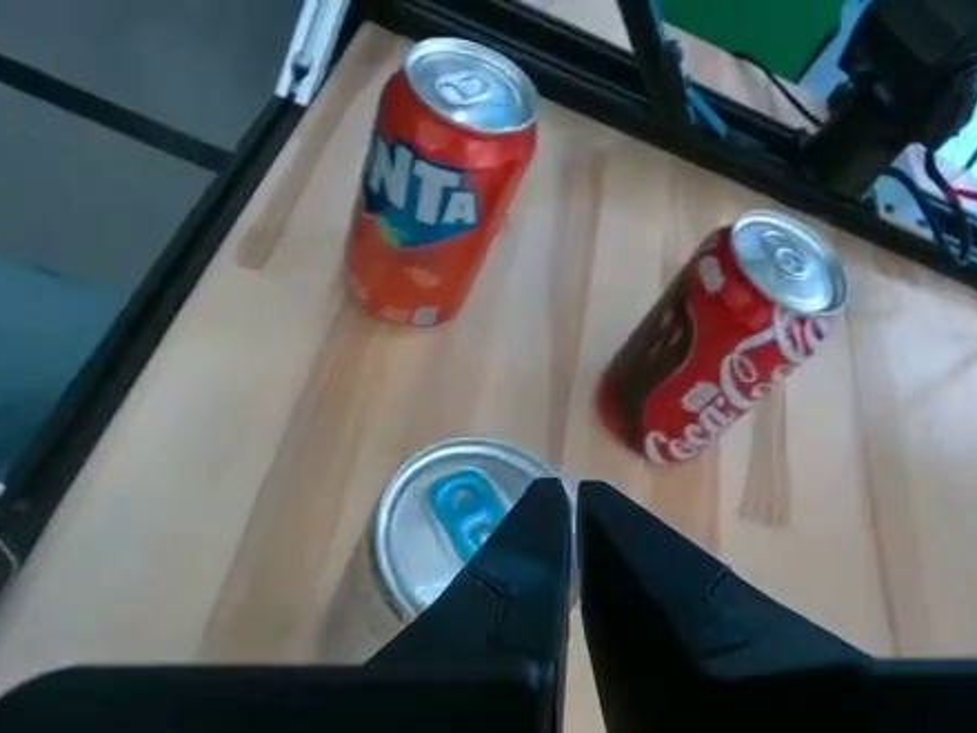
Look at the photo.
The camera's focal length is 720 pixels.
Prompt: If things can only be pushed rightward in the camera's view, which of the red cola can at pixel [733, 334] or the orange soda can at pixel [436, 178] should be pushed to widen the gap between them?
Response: The red cola can.

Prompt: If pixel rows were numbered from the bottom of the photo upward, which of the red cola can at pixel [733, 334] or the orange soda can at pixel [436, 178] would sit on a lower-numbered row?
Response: The red cola can.

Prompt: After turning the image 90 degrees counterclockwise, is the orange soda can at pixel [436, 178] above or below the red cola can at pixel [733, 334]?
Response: Below.

